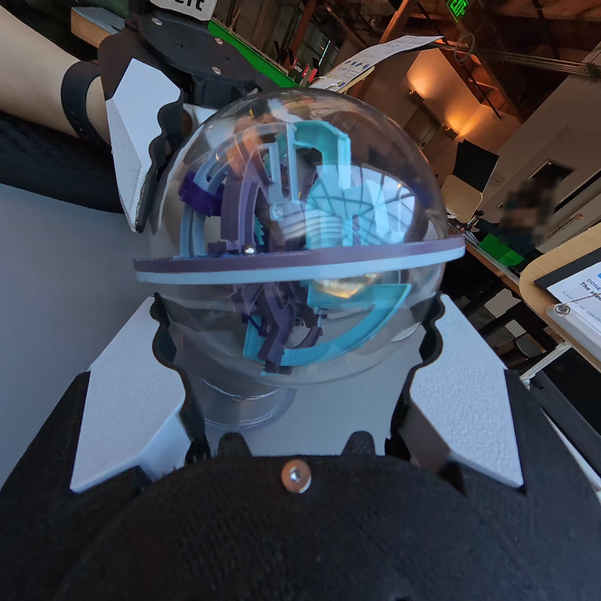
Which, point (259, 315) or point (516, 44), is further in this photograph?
point (516, 44)

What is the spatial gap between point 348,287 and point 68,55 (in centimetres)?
29.5

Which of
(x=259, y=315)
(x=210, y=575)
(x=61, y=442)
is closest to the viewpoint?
(x=210, y=575)

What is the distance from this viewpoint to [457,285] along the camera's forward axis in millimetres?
1916

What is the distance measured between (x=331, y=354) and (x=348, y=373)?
1.6 centimetres

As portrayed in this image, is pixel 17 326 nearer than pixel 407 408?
No

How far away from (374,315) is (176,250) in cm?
8.0

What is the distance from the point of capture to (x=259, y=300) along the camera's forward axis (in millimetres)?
89

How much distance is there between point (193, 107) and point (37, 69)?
0.457 ft

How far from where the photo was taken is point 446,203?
198.8 cm

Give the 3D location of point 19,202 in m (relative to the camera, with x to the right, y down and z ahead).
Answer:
(-0.217, -0.076, 0.195)

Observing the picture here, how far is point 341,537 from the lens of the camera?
43mm

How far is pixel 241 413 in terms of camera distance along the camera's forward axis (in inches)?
6.69

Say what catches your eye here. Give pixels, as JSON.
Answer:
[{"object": "clear round stand", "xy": [247, 406]}, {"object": "small steel ball", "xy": [249, 249]}]

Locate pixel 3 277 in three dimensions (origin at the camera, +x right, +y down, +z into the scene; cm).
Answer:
(-18.1, -1.4, 15.4)

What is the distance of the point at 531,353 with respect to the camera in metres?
1.047

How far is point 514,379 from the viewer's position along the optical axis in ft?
0.245

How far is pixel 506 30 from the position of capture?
14.336ft
